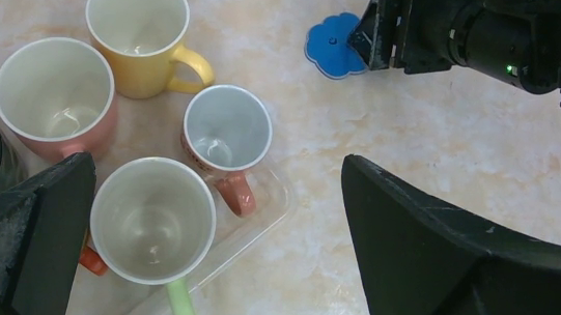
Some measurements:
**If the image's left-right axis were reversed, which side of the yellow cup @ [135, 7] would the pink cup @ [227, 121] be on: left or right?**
left

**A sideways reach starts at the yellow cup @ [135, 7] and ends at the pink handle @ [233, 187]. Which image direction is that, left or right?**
right

